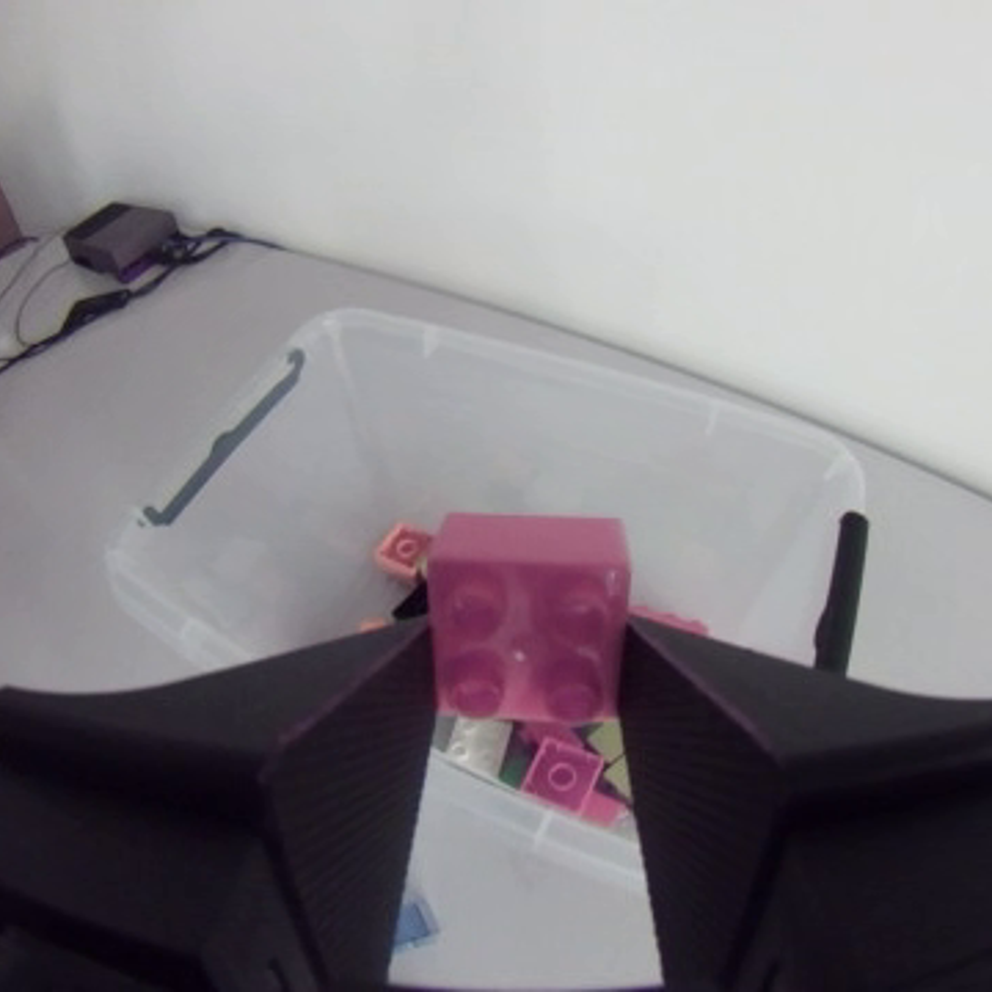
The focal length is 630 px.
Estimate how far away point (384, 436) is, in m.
0.360
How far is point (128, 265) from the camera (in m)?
0.716
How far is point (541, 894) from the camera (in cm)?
28.0
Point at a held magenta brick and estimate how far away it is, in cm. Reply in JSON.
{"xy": [535, 596], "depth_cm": 9.4}
